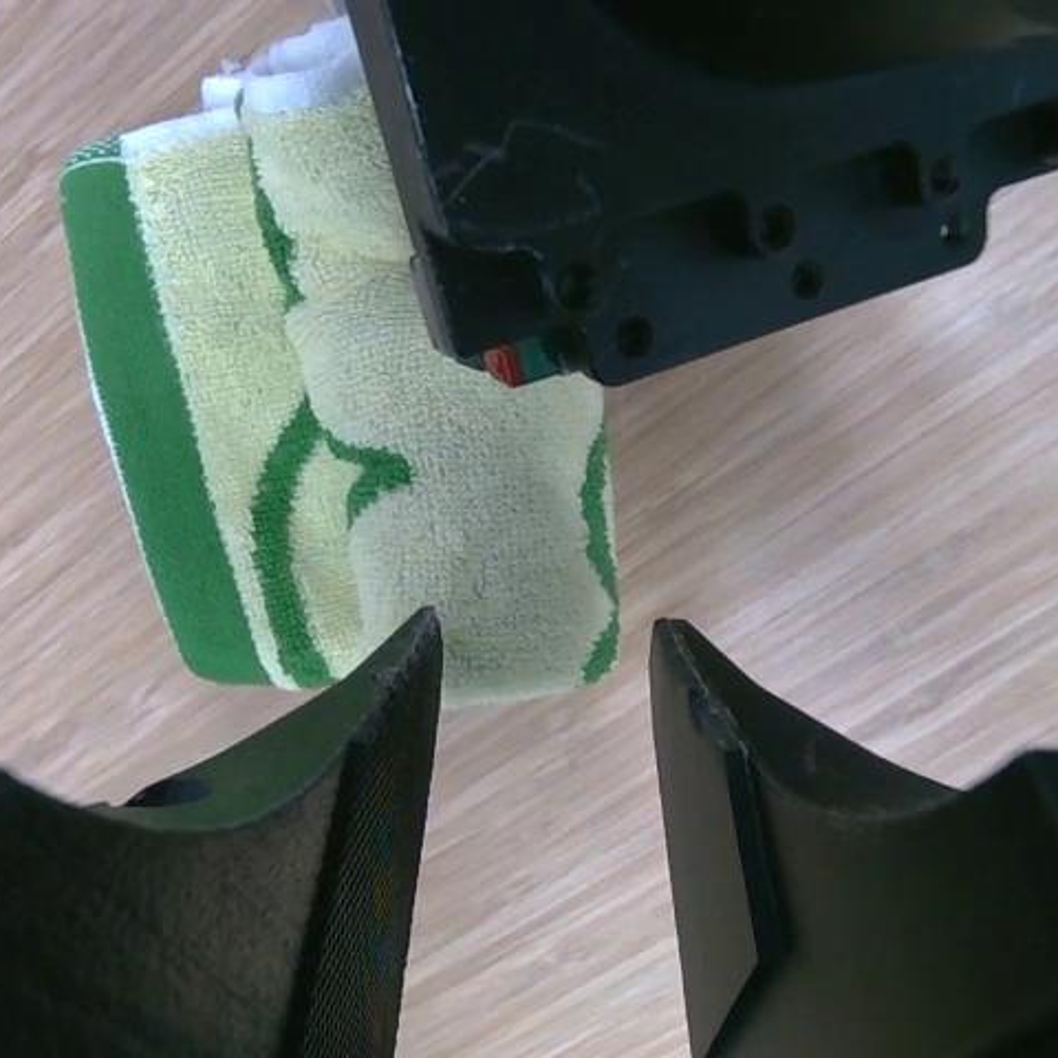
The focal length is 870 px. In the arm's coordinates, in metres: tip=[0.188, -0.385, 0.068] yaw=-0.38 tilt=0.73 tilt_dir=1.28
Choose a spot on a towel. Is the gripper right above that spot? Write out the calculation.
Towel: at (327, 479)
Where the gripper would land: (563, 603)
Gap right in the picture ≈ -0.048 m
Gap up in the picture ≈ 0.025 m
Picture right, in the arm's axes = (cos(yaw), sin(yaw)) = (cos(-0.38), sin(-0.38)) = (0.929, -0.371)
Picture up, in the arm's axes = (-sin(yaw), cos(yaw)) = (0.371, 0.929)
Move = gap right × picture right + gap up × picture up = -0.048 × (0.929, -0.371) + 0.025 × (0.371, 0.929) = (-0.035, 0.041) m
New position = tip + move = (0.188, -0.385) + (-0.035, 0.041) = (0.153, -0.344) m
Distance to move = √((-0.035)² + 0.041²) = 0.054 m
Lined up (within 0.02 m)? 0.054 ≥ 0.02, so no
